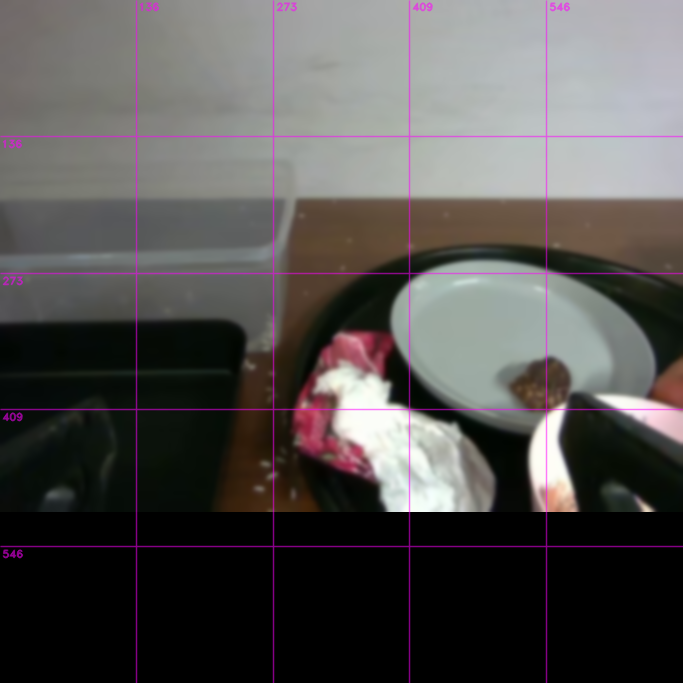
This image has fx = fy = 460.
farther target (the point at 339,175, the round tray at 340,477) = the point at 339,175
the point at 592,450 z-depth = 8.4 cm
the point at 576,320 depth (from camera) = 38.4 cm
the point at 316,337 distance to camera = 34.6 cm
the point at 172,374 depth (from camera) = 34.3 cm
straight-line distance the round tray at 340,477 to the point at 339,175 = 43.1 cm
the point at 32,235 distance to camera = 48.3 cm
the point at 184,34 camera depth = 53.9 cm
